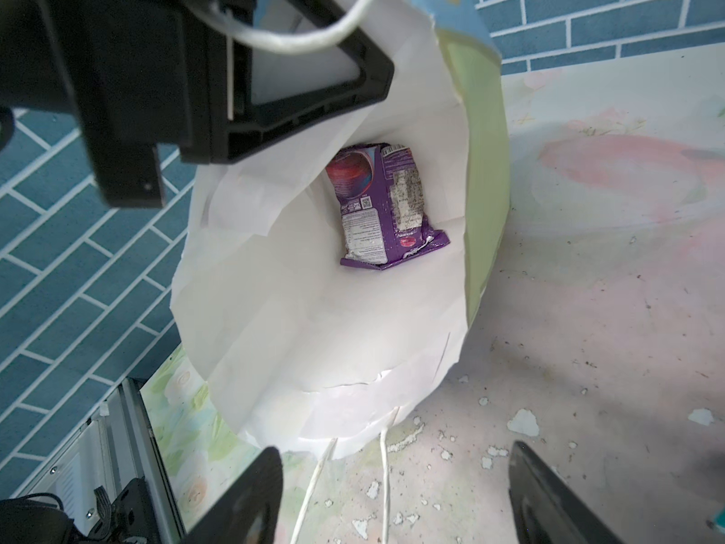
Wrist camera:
**Question:** At what distance from the camera does the spot at (x=113, y=122) appear (mm)? Number only.
**Answer:** 73

**Question:** distance from camera to the spot at (x=233, y=90) (mm)? Number only.
**Answer:** 104

**Question:** Q: distance between the spot at (x=113, y=122) and the spot at (x=314, y=469) (mm)? Number only.
**Answer:** 278

**Question:** distance from camera to the spot at (x=175, y=482) (mm)? Number only.
**Answer:** 353

